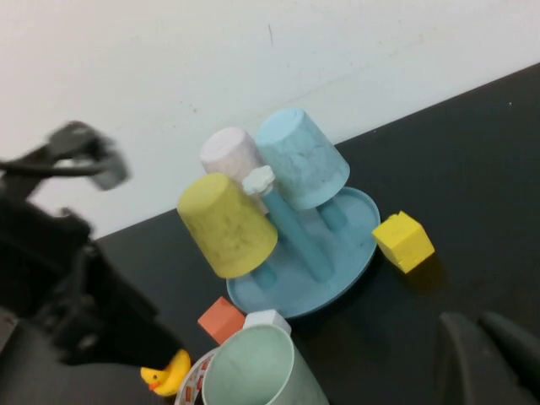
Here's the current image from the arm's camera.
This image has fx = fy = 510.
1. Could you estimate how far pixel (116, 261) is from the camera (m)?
about 0.633 m
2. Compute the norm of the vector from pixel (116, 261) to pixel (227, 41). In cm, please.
about 30.2 cm
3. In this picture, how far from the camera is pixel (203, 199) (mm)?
about 385 mm
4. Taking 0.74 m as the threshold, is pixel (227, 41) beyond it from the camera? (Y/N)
N
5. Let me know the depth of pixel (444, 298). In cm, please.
about 36.4 cm
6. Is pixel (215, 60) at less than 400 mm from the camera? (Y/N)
N
